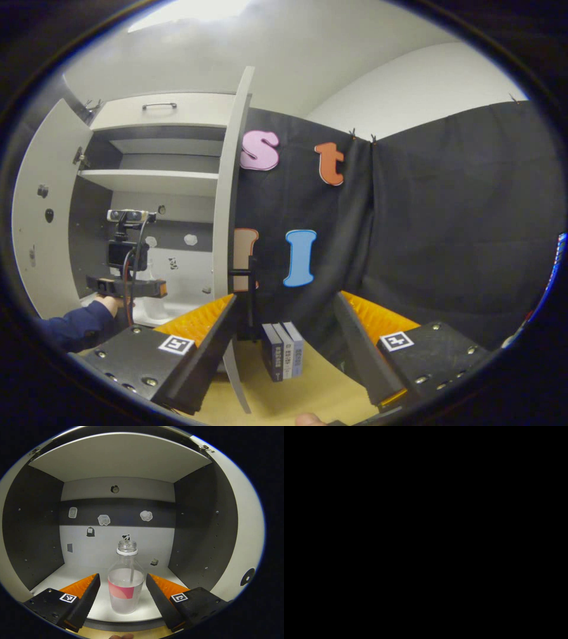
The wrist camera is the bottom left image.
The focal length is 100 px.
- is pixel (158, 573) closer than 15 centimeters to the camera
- no
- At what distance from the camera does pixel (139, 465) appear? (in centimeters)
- Looks like 22.7 centimeters.
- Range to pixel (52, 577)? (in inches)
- It's 7.0 inches away.
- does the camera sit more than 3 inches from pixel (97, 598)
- yes
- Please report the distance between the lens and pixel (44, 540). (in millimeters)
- Its depth is about 182 millimeters.
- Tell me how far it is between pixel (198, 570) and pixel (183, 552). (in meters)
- Estimated: 0.099 meters.
